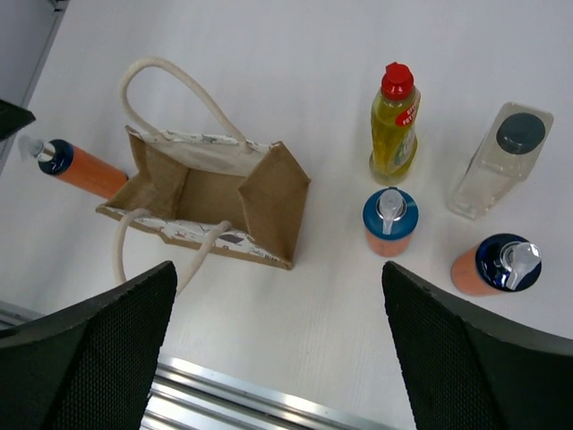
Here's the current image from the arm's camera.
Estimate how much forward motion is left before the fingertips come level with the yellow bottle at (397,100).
22.5 centimetres

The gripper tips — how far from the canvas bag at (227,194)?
42.6 centimetres

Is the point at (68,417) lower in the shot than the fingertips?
yes

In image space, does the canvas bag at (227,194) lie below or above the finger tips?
above

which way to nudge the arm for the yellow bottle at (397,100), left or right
right

